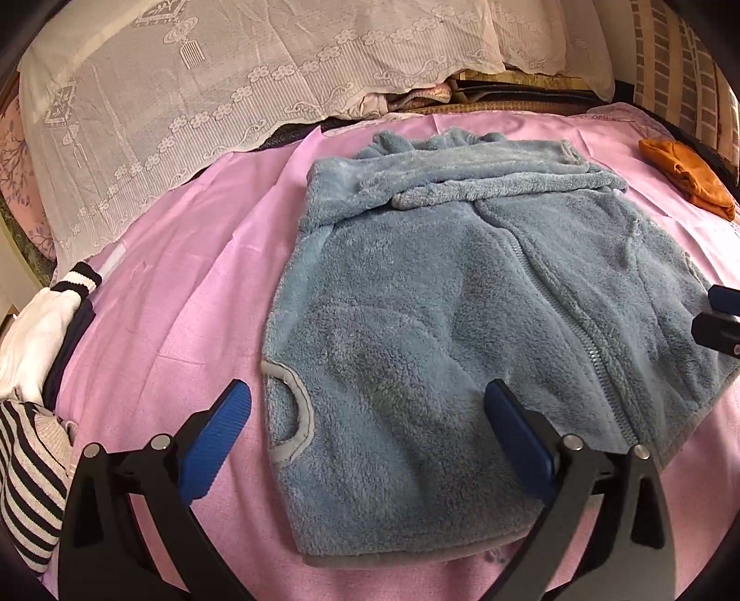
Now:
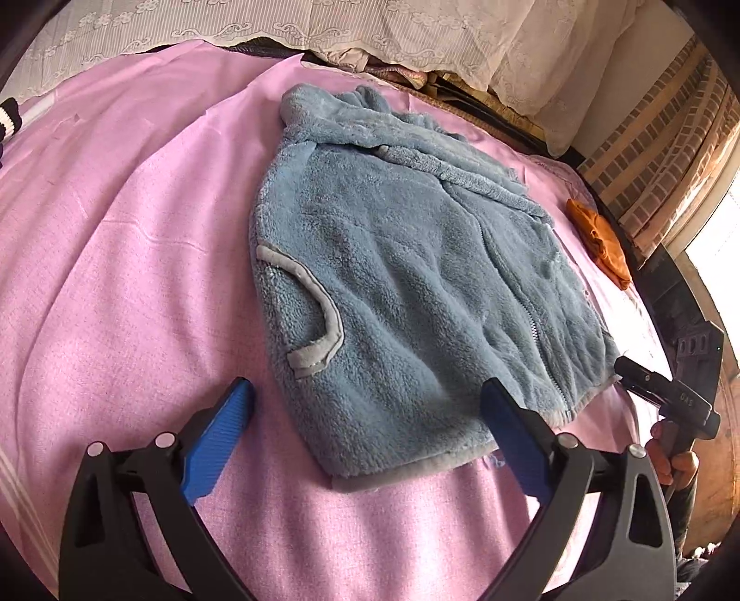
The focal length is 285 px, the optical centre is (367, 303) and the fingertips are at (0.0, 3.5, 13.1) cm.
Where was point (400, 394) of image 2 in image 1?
[356, 491]
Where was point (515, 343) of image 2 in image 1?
[557, 396]
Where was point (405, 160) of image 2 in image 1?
[420, 200]
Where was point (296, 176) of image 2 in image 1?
[310, 270]
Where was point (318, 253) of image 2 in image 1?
[308, 353]
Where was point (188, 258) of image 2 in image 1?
[224, 374]
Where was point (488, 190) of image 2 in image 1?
[530, 186]
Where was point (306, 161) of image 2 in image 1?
[320, 250]
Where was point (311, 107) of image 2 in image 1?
[323, 186]
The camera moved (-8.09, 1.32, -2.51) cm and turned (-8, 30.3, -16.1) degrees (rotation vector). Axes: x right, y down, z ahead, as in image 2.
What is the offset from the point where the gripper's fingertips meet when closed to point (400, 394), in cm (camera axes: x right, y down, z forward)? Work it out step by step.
In image 1: (356, 491)
Lens distortion: large, but it has little effect on this depth
Corrected for the turn = (356, 491) rotated by (8, -30.3, 16.1) degrees = (137, 439)
Shift in x = 137 - 400 = -263 px
Pixels from centre = 137 - 367 = -230 px
Depth = (focal length * move right - pixels from centre * move ahead) / shift = (285 * (-8.09) - (-230) * (-2.51)) / (-263) = (-2305.65 - 577.3) / (-263) = -2882.95 / (-263) = 11.0 cm
Right of the camera ~ 1.3 cm
Down from the camera ~ 3.7 cm
From the fingertips = (right, down, depth) - fingertips = (1.3, 3.7, 11.0) - (0.0, 3.5, 13.1) = (1.3, 0.2, -2.1) cm
Between the fingers? yes
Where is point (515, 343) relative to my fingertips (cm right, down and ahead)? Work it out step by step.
In image 1: (557, 396)
Lens distortion: large, but it has little effect on this depth
Corrected for the turn = (557, 396) rotated by (8, -30.3, 16.1) degrees = (361, 364)
Shift in x = 361 - 515 = -154 px
Pixels from centre = 361 - 367 = -6 px
Depth = (focal length * move right - pixels from centre * move ahead) / shift = (285 * (-8.09) - (-6) * (-2.51)) / (-154) = (-2305.65 - 15.06) / (-154) = -2320.71 / (-154) = 15.1 cm
Right of the camera ~ 8.8 cm
Down from the camera ~ 2.4 cm
From the fingertips = (right, down, depth) - fingertips = (8.8, 2.4, 15.1) - (0.0, 3.5, 13.1) = (8.8, -1.1, 2.0) cm
Between the fingers? no
